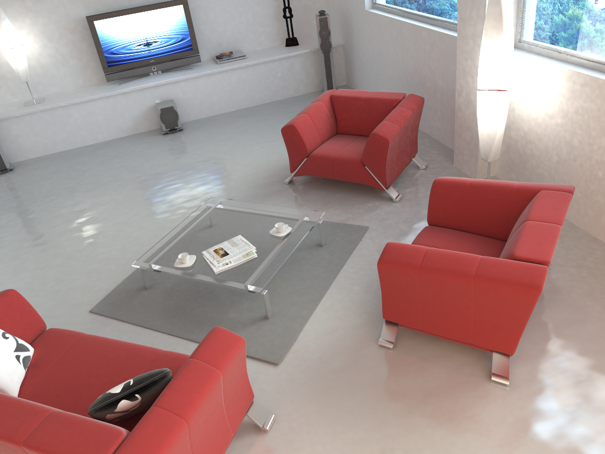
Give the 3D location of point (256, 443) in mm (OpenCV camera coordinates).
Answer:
(-253, 1198, 2898)

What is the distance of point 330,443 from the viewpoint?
9.32ft

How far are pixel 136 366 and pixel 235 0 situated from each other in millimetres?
6203

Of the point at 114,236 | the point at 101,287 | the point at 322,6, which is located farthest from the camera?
the point at 322,6

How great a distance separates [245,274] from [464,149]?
2659 mm

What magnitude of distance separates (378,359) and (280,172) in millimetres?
2945

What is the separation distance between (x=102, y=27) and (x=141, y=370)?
5654mm

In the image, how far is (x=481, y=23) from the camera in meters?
4.35

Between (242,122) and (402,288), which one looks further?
(242,122)

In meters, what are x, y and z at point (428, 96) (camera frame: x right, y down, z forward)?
(1.41, -1.47, 5.90)

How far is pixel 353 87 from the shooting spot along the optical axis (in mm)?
7909

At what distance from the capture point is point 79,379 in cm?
295

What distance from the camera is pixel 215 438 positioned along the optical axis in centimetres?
262

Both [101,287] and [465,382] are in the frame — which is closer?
[465,382]

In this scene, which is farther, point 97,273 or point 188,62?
point 188,62

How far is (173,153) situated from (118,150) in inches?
35.4

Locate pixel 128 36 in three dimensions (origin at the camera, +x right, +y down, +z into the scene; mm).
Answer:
(-2382, -2609, 7173)

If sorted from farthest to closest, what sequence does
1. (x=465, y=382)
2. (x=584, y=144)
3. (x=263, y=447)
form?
(x=584, y=144) > (x=465, y=382) > (x=263, y=447)

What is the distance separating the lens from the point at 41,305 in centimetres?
425

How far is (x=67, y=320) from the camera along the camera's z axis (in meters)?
4.05

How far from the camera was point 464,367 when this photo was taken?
124 inches

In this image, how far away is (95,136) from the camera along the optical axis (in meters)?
7.30

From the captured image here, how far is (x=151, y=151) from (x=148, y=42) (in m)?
1.66
